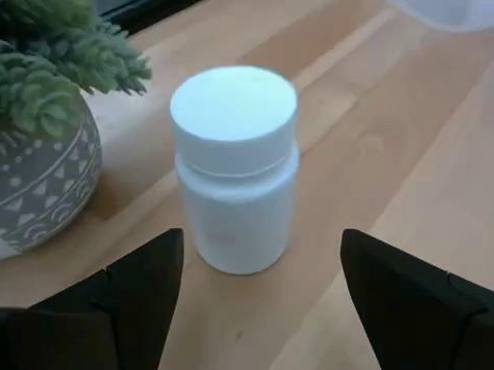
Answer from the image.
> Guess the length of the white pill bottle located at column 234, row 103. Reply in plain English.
Estimated 7.7cm.
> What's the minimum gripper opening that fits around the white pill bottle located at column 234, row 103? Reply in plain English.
Looks like 3.8cm.
